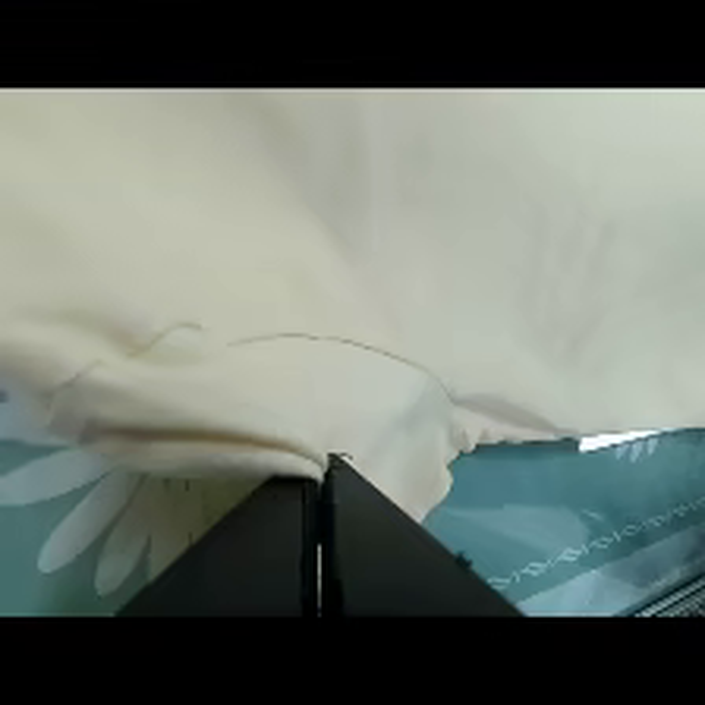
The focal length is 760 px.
Estimate the camera's range to pixel 479,524. In cm, please. 35.3
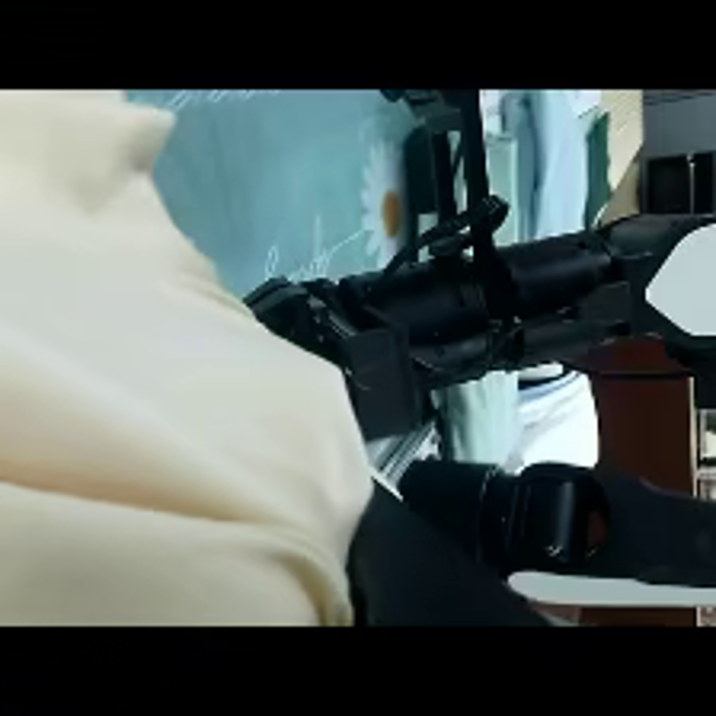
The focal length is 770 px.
Estimate the camera's range to pixel 286,276. In cm, please. 48.8
